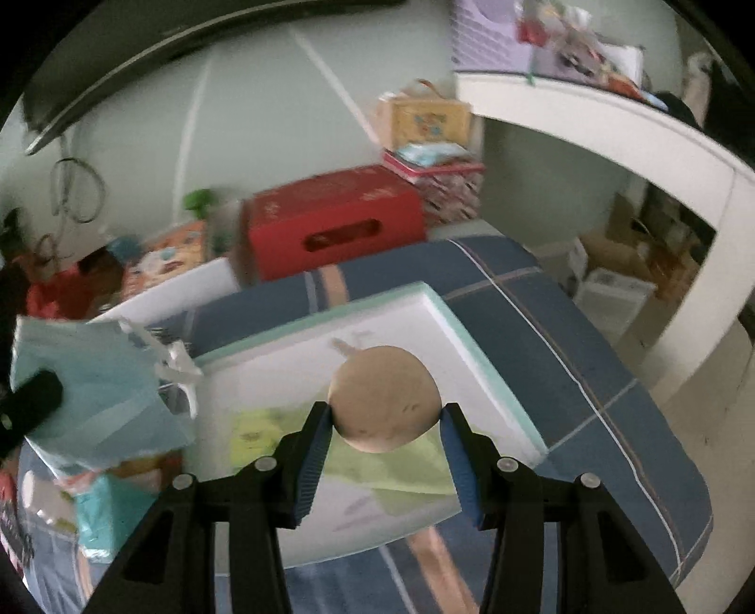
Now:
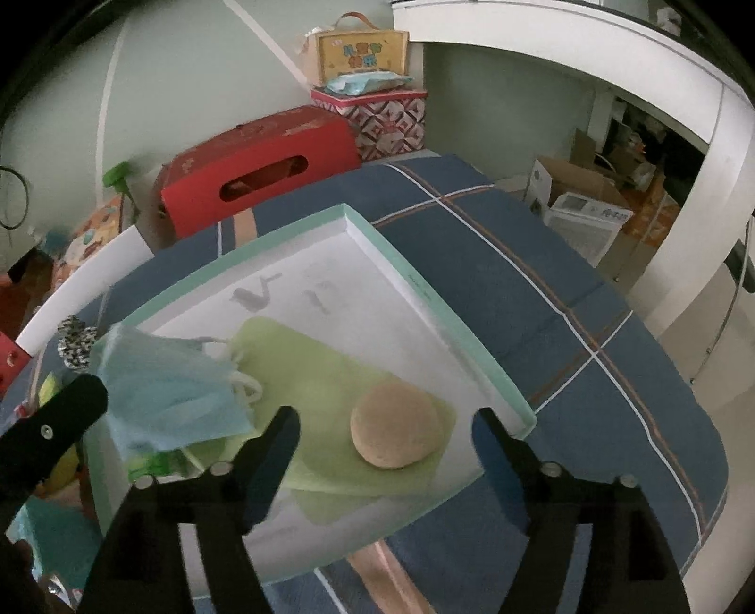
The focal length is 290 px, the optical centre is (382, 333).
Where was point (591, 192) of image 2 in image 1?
[622, 266]
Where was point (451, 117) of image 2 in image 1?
[503, 185]
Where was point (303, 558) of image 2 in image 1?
[373, 538]
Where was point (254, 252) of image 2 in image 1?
[348, 311]
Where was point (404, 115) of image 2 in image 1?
[464, 186]
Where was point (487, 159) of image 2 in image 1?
[533, 224]
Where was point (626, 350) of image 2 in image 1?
[624, 411]
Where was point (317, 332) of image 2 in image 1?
hidden
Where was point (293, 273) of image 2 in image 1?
[380, 332]
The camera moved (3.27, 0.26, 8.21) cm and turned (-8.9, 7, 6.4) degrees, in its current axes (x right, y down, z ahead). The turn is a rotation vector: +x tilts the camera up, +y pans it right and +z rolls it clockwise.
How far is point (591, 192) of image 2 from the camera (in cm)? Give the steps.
Match in image 1: (622, 266)
Lens distortion: too large to triangulate
Depth by eye ≈ 41.6 cm
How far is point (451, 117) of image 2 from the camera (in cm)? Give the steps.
Match in image 1: (503, 185)
Lens distortion: too large to triangulate
Depth by eye ≈ 71.0 cm
